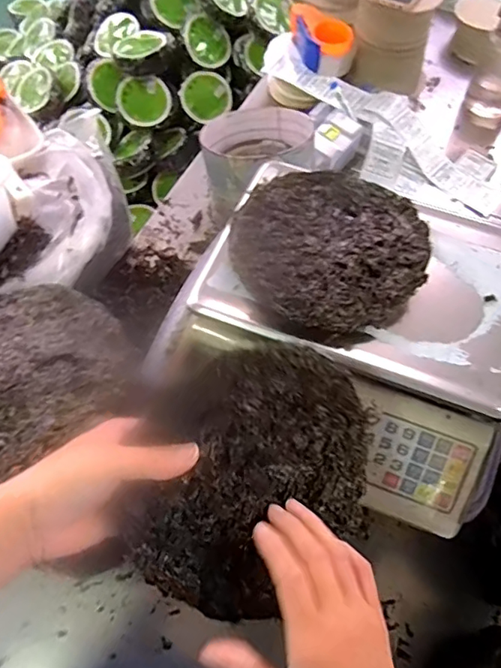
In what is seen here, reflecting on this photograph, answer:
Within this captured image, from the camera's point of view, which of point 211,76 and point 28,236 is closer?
point 28,236

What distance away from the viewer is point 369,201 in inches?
22.53

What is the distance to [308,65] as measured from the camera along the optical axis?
42.80 inches

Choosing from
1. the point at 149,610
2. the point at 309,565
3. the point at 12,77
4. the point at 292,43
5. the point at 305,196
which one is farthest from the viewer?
the point at 12,77

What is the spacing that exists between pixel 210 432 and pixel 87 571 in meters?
0.444

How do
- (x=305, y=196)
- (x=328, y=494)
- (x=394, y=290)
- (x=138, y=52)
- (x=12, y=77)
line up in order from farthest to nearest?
(x=12, y=77), (x=138, y=52), (x=305, y=196), (x=394, y=290), (x=328, y=494)

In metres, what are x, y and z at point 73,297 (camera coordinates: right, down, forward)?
(-0.161, -0.033, 0.472)

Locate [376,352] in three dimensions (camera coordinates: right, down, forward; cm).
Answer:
(12.5, 1.8, 51.8)

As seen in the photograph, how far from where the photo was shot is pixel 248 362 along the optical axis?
0.339 m

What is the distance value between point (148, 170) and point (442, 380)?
56.73 inches

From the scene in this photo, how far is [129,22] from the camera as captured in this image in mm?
1695

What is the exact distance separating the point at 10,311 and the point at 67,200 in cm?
33.7

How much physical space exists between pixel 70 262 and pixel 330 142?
0.523 meters

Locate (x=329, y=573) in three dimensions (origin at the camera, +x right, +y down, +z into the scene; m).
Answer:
(0.050, 0.153, 0.331)

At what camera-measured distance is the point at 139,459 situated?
12.67 inches

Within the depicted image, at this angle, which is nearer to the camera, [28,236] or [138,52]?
[28,236]

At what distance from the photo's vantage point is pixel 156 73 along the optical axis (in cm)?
159.9

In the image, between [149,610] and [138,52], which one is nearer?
[149,610]

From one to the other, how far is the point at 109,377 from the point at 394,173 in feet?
2.612

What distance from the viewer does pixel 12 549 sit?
0.990 feet

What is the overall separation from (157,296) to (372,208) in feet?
1.325

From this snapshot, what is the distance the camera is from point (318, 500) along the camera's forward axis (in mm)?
395

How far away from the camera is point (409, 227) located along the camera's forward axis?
546mm
